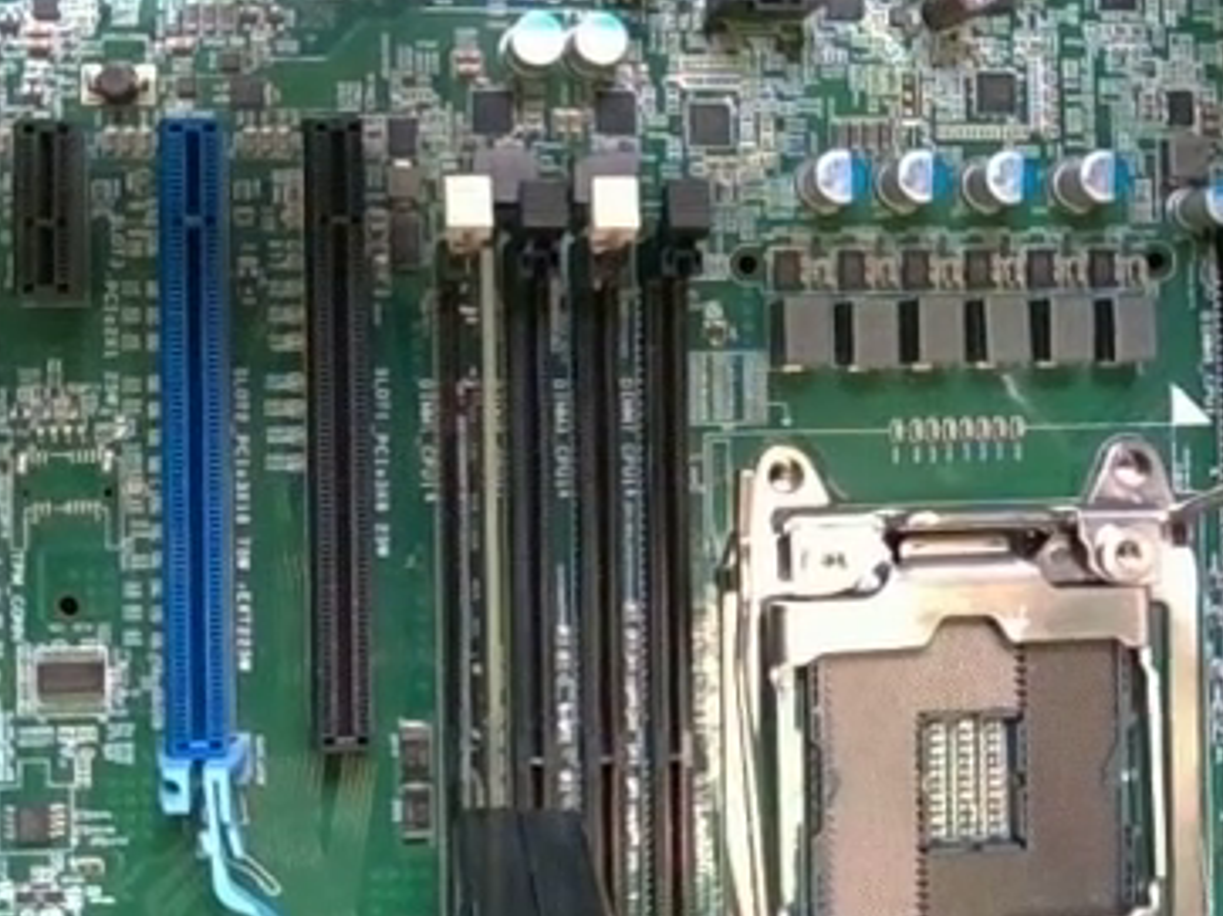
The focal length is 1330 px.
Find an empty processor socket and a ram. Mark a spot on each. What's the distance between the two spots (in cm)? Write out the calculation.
Empty processor socket: pixel (988, 779), depth ≈ 20.4 cm
Ram: pixel (484, 539), depth ≈ 20.0 cm
Difference in the image plane ≈ 8.7 cm
Depth difference = 20.4 - 20.0 = 0.4 cm
Straight-line distance = sqrt(difference in the image plane^2 + depth difference^2) = sqrt(8.7^2 + 0.4^2) = 8.7 cm
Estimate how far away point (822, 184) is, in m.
0.199
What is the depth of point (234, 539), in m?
0.198
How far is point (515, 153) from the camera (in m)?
0.200
